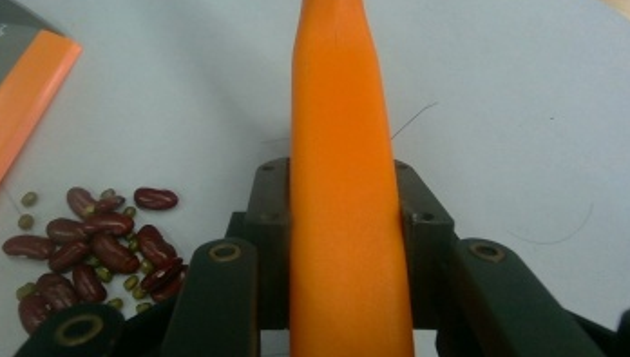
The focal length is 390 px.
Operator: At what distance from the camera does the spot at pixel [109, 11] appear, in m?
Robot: The depth is 0.177 metres.
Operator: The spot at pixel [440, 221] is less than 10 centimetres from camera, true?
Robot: Yes.
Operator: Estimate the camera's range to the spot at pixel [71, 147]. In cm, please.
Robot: Around 14.8 centimetres.
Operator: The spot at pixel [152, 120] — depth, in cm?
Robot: Roughly 15.8 centimetres.
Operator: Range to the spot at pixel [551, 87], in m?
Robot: It's about 0.197 metres away.
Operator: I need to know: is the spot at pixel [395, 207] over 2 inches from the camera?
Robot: Yes.
